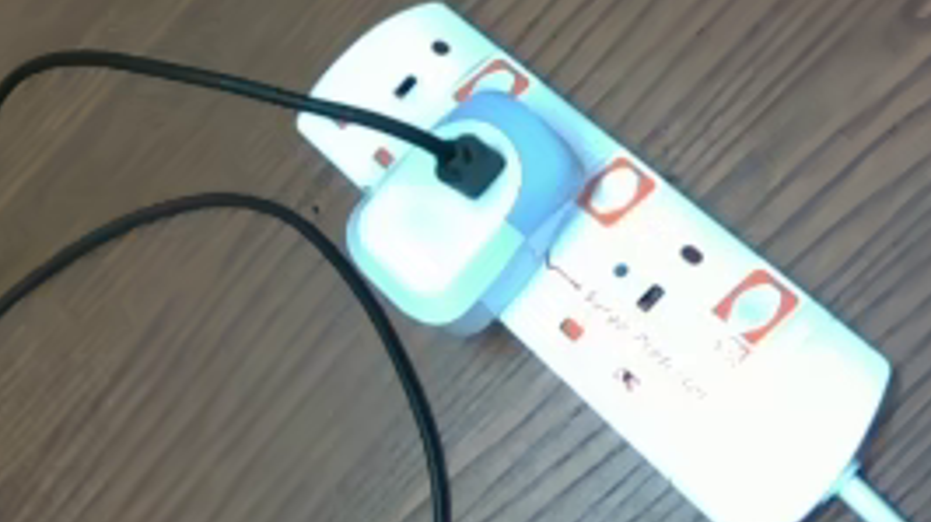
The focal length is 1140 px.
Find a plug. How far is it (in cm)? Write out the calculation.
Location: (460, 211)
Edge pixels: (388, 297), (554, 131)
Span in pixels = √((554 − 388)² + (297 − 131)²) = 235 px
Real span ≈ 6.8 cm
Distance from the camera = focal length × real span ÷ span in pixels = 1140 × 6.8 ÷ 235 = 33.0 cm
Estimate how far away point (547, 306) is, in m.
0.347
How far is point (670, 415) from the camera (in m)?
0.327
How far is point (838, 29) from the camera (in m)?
0.351
